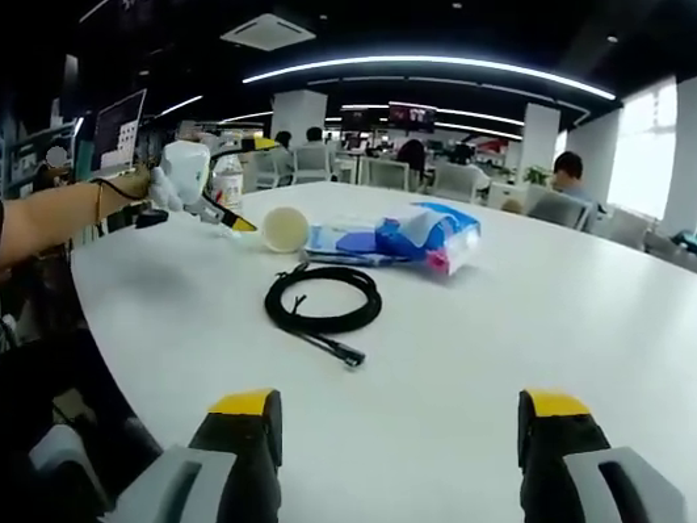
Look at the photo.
**For point (187, 309) and point (479, 393), how much farther from the camera is the first?**
0.092 m

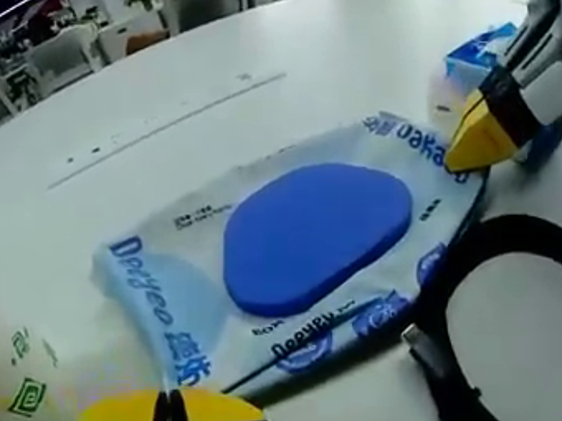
**For point (354, 141) and point (200, 370), how much farther from the camera is the first?**
0.109 m

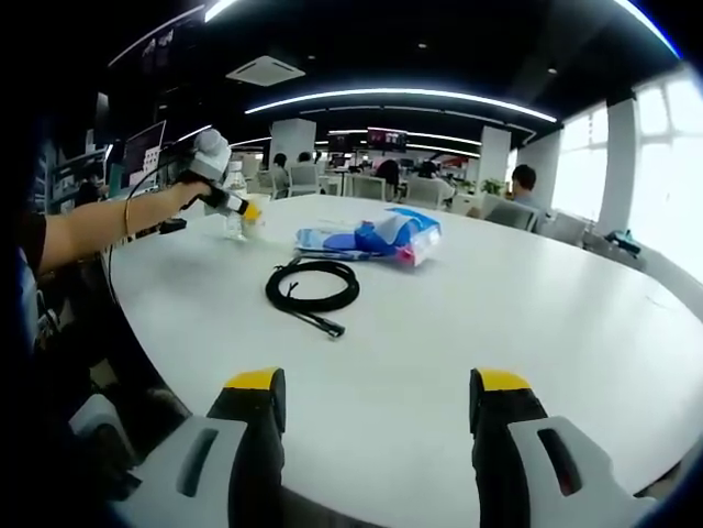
**For point (292, 84) and point (428, 334), how much farther from the camera is the first?**
2.831 m

